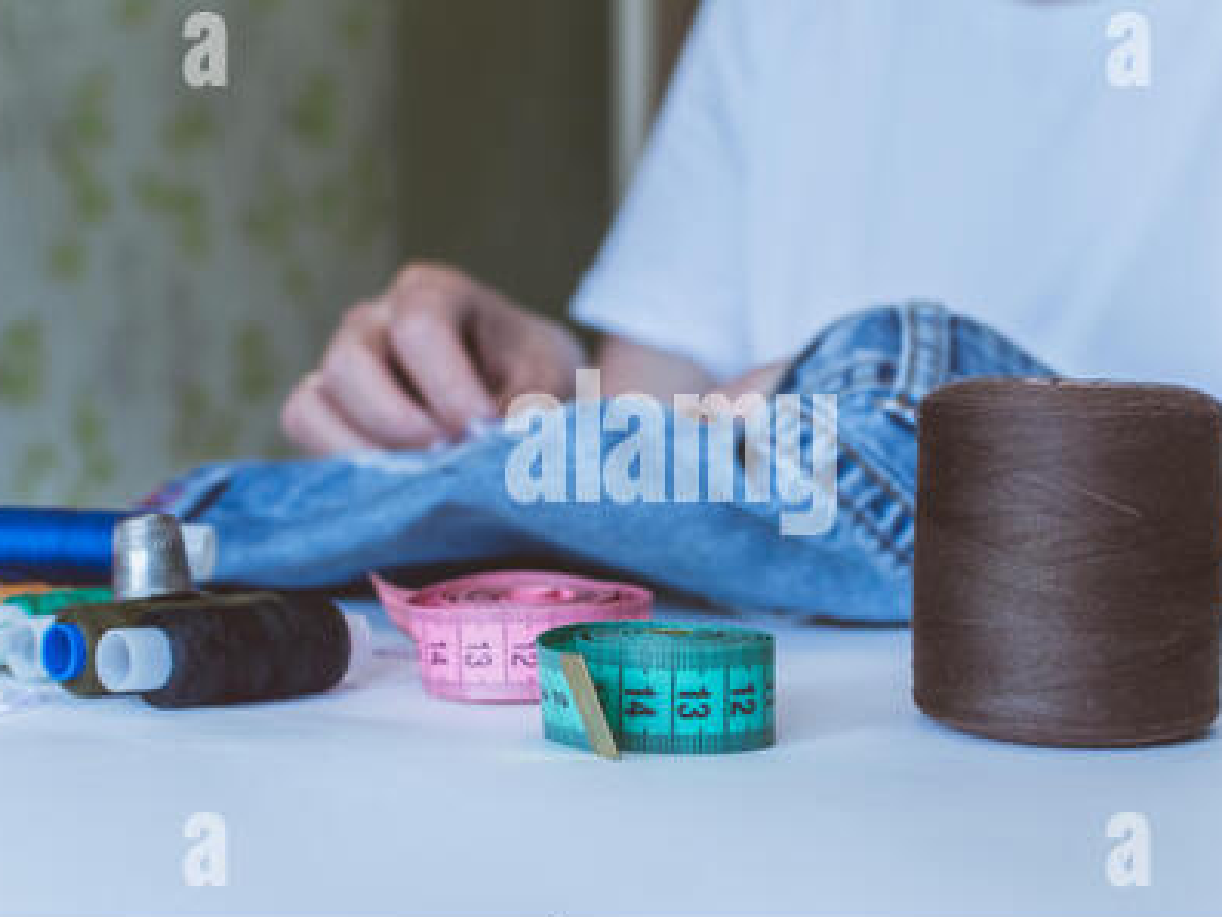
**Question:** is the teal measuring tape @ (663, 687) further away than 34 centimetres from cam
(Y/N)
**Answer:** Y

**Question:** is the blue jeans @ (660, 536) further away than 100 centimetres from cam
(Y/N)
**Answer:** N

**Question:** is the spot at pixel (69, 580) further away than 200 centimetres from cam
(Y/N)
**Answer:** N

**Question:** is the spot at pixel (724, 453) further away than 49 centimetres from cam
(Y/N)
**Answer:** Y

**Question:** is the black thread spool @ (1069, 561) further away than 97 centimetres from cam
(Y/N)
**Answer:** N

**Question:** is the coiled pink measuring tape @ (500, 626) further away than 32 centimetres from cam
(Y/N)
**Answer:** Y

